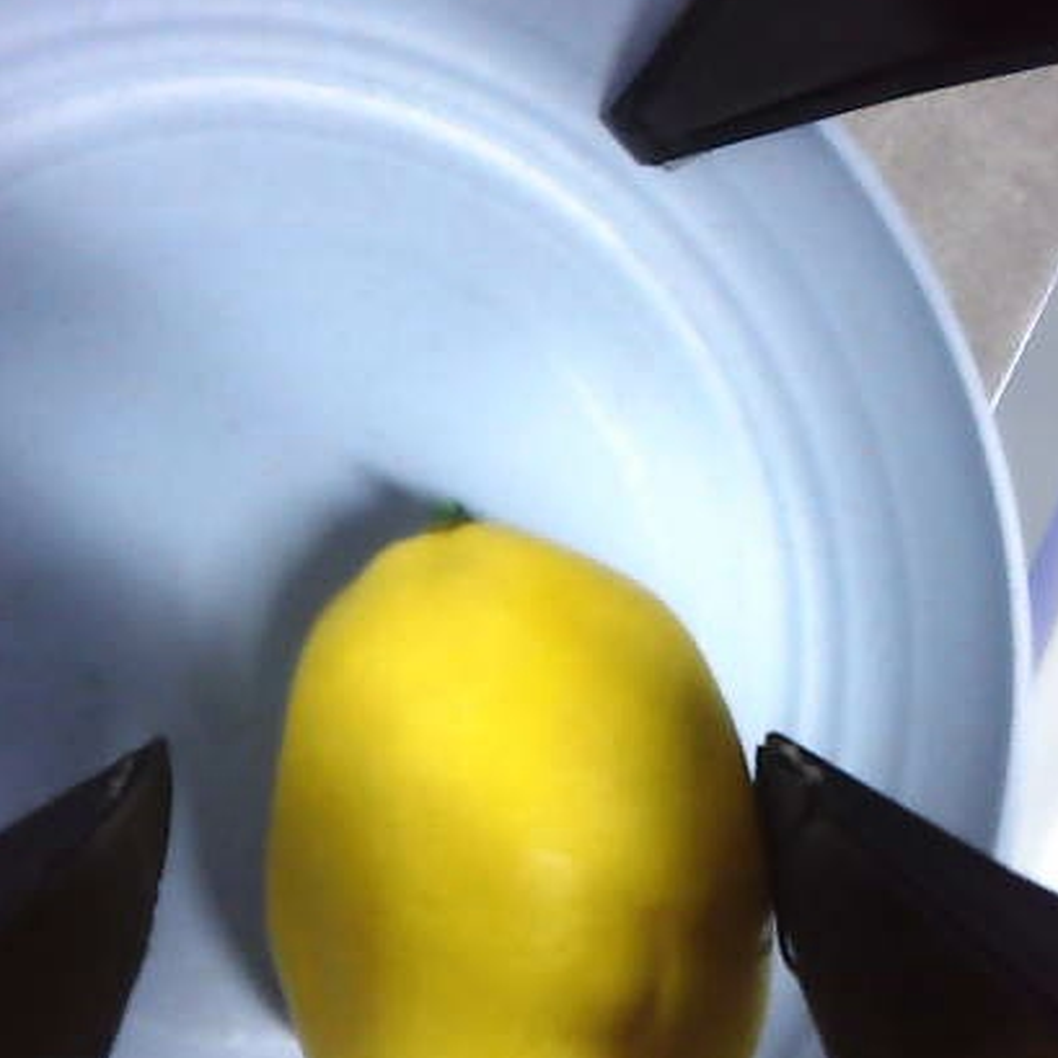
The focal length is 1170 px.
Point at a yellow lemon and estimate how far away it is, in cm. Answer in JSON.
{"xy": [518, 906], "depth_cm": 10.9}
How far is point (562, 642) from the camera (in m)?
0.12
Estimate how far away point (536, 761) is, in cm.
11.4
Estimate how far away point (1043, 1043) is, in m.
0.08
